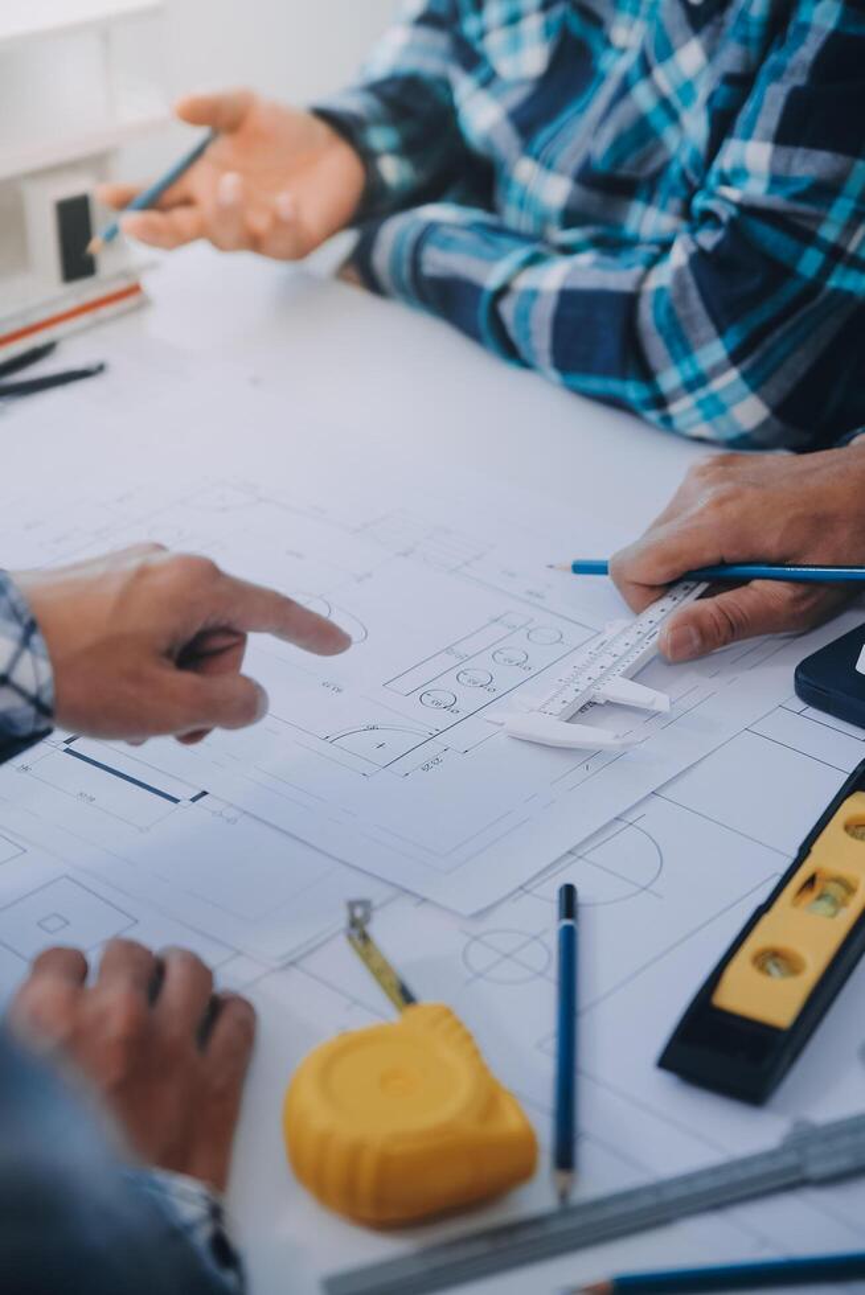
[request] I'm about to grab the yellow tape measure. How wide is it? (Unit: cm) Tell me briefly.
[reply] 7.1 centimeters or so.
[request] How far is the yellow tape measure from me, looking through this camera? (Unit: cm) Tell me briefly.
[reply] Around 73.6 centimeters.
